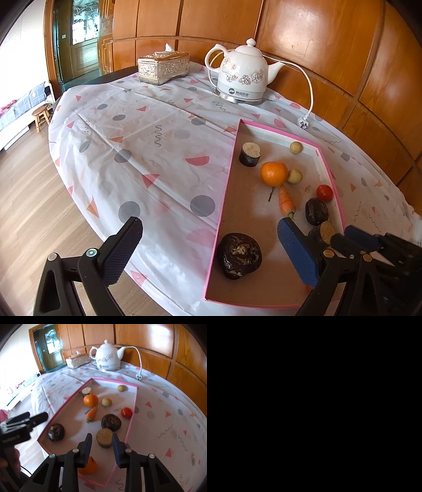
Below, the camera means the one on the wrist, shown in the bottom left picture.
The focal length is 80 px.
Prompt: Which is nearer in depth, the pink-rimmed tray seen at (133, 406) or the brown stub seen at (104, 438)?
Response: The brown stub

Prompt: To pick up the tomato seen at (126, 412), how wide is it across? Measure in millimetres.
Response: 31 millimetres

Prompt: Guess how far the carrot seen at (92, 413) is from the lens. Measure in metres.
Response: 0.198 metres

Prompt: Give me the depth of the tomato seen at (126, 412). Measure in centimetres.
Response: 18.5 centimetres

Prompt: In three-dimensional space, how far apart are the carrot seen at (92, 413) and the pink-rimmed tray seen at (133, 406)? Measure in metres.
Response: 0.108 metres

